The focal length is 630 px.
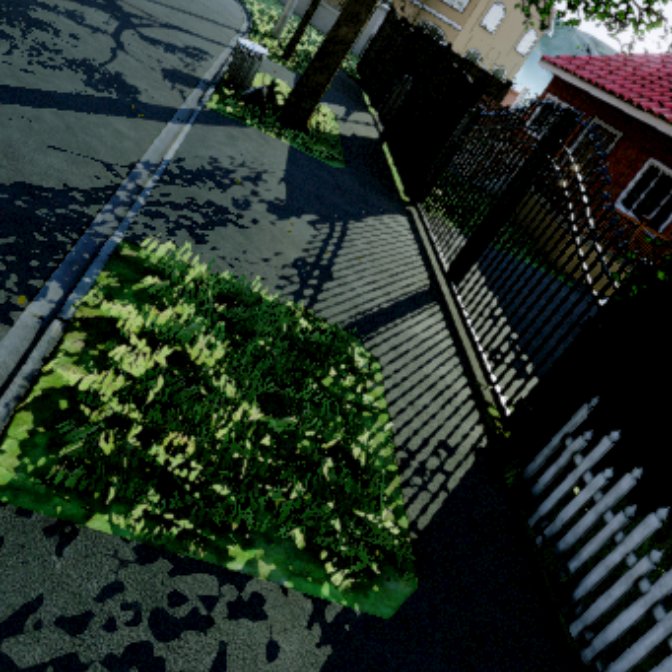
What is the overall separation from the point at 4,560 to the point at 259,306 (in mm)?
3288

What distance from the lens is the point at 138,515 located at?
12.5 feet

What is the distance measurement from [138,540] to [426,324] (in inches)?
190

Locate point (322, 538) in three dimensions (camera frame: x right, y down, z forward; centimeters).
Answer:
(-9, 125, 432)

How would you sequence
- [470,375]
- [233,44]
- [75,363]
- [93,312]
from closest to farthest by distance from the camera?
[75,363]
[93,312]
[470,375]
[233,44]

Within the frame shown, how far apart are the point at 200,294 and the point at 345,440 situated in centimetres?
179

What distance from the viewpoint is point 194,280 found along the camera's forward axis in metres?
5.97

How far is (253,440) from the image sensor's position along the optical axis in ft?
15.1

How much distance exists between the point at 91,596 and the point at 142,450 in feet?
3.09

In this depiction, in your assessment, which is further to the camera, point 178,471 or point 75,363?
point 75,363

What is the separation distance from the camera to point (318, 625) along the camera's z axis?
152 inches

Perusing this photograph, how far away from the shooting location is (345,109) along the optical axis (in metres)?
15.8

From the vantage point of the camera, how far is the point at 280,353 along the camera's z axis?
5606 mm

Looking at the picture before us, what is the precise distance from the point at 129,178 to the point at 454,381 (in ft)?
14.0

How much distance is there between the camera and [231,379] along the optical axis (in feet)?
16.7

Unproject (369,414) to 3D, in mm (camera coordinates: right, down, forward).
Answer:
(288, 641, 5701)

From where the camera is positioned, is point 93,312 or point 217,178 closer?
point 93,312

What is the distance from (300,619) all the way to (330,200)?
268 inches

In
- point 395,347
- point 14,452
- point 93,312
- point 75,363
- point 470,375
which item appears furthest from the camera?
point 470,375

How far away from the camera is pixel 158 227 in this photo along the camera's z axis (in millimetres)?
6411

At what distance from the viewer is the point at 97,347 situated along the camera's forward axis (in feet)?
15.4

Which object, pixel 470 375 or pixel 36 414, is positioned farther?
pixel 470 375

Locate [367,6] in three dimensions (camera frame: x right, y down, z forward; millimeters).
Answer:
(572, -5977, 10610)
